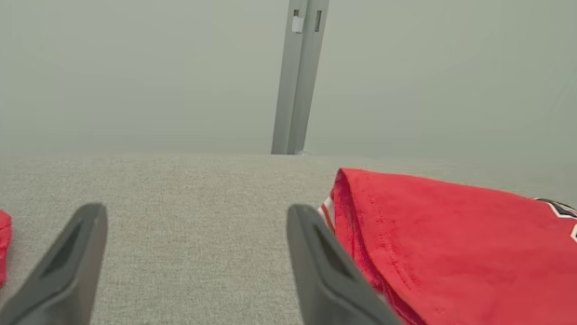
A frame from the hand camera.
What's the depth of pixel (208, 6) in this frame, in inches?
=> 30.2 in, roughly.
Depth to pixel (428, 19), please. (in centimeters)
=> Pixel (428, 19) sits about 88.6 cm away.
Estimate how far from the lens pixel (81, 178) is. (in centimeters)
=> It's about 42.1 cm away.
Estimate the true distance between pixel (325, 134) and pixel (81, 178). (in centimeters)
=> About 57.9 cm apart.
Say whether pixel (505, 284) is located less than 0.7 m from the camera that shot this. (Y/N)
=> Y.
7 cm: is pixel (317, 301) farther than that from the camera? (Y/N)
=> Y.
